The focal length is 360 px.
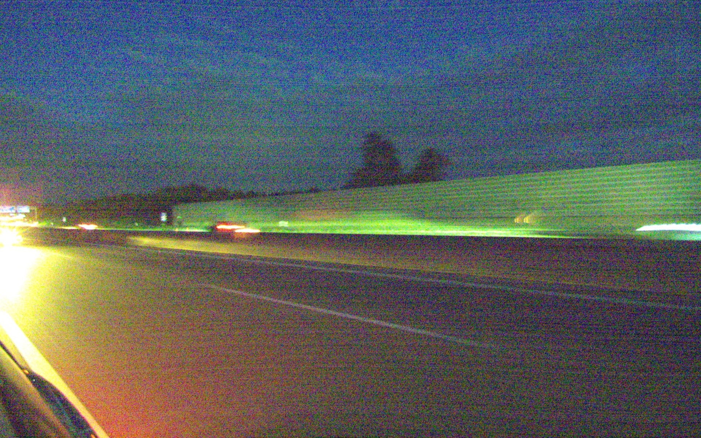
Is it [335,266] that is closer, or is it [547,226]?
[335,266]

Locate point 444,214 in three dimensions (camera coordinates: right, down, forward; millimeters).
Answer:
(8363, -303, 30551)

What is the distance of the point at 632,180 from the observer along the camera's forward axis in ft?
73.2

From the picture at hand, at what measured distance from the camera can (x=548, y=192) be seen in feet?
83.3

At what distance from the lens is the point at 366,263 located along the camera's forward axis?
11393 millimetres

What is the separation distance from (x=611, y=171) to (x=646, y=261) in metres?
19.7

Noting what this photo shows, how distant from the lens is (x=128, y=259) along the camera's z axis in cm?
1595

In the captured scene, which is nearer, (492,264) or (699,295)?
(699,295)

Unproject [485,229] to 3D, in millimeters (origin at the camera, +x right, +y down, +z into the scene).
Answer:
(10379, 801, 27020)

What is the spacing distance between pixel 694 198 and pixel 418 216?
17.6 metres

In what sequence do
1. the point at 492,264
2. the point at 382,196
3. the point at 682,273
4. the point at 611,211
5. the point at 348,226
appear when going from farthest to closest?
the point at 348,226
the point at 382,196
the point at 611,211
the point at 492,264
the point at 682,273

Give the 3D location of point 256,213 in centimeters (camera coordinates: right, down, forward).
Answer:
(-1180, -55, 4859)

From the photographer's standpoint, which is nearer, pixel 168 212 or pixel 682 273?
pixel 682 273

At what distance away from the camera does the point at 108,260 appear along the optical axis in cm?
1560

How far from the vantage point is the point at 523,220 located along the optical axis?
2637cm

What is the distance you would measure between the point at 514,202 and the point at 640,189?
23.8 ft

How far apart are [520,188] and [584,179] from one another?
400 cm

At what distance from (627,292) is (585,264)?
1.00 meters

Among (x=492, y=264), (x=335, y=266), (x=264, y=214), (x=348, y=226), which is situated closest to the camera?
(x=492, y=264)

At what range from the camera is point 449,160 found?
5503 centimetres

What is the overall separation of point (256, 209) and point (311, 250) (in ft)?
121

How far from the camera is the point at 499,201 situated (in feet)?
90.4

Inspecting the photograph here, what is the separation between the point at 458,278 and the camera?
8.94 meters
